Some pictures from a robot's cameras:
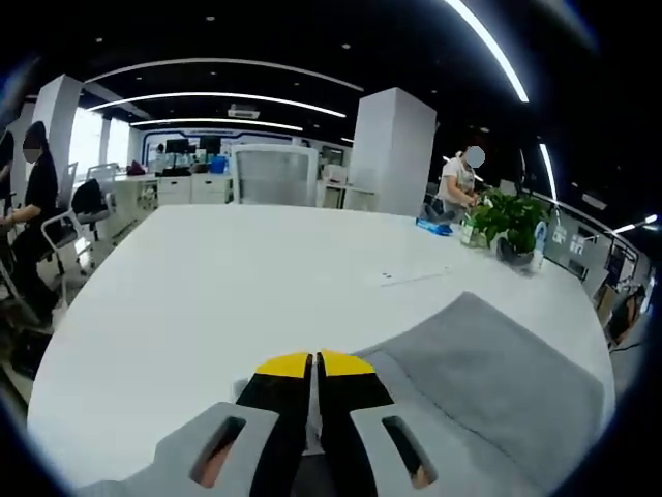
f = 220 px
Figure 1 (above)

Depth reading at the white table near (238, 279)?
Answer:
285 millimetres
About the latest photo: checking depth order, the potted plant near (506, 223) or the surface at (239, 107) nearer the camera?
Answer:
the potted plant near (506, 223)
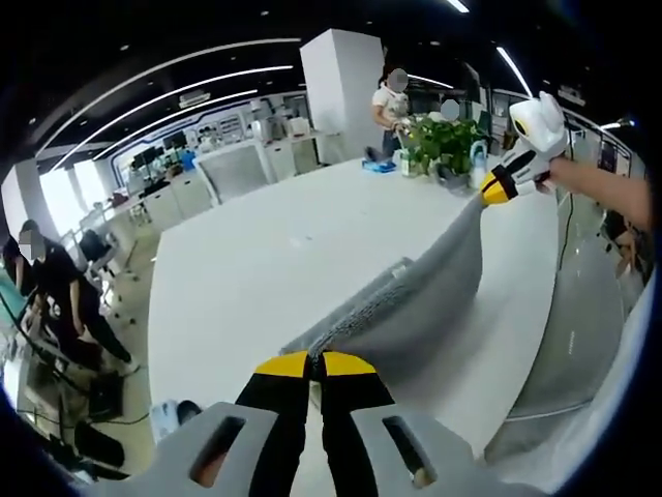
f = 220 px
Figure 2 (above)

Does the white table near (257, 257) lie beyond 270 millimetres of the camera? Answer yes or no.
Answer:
yes
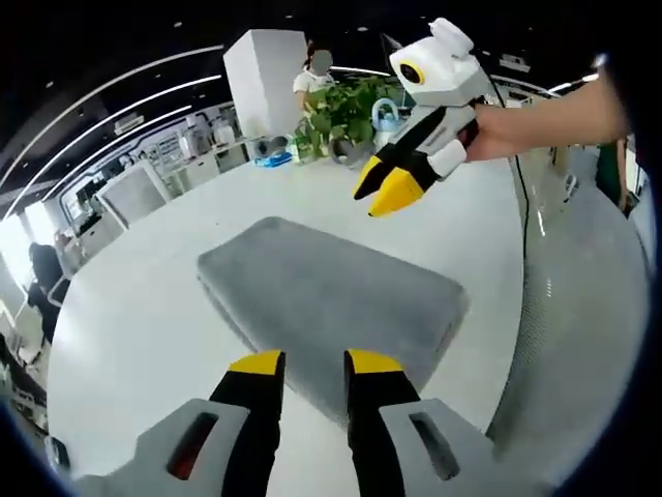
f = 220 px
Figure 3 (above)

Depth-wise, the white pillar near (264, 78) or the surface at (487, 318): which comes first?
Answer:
the surface at (487, 318)
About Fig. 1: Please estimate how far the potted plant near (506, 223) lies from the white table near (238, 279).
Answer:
897 millimetres
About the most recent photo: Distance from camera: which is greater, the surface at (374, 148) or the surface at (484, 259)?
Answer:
the surface at (374, 148)
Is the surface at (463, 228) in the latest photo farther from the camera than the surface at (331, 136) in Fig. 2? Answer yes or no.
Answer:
no
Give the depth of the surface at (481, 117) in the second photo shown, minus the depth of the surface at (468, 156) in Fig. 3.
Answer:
1117 millimetres
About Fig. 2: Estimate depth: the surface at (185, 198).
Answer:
2103 millimetres
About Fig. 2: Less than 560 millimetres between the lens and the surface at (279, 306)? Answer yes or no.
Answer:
yes
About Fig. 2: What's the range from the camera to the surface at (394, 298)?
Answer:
139 millimetres
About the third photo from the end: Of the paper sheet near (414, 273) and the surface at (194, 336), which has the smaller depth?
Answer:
the surface at (194, 336)
